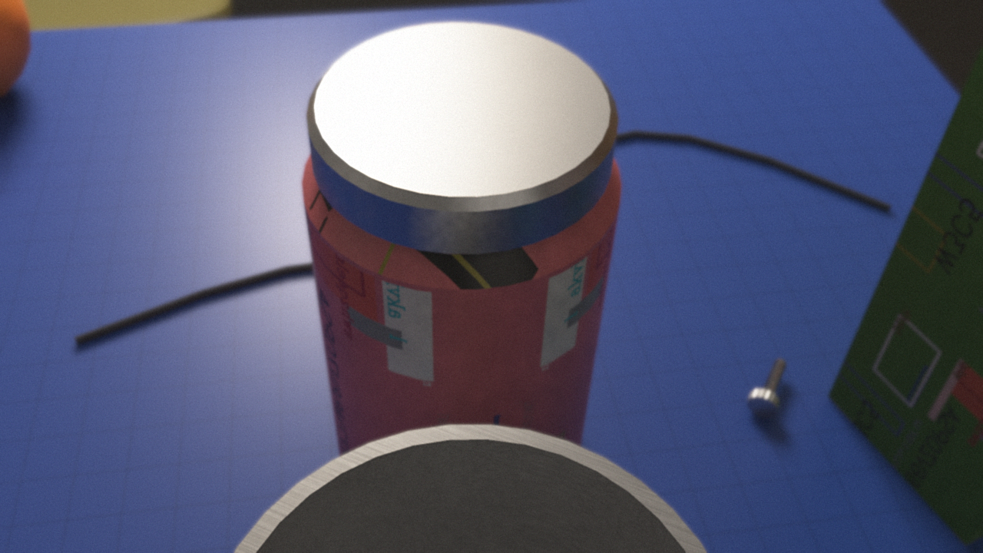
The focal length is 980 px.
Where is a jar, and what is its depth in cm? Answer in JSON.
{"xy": [460, 230], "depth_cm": 18.6}
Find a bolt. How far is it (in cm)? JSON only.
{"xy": [766, 395], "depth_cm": 29.8}
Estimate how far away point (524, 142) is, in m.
0.194
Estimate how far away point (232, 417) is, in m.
0.298
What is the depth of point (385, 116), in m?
0.199
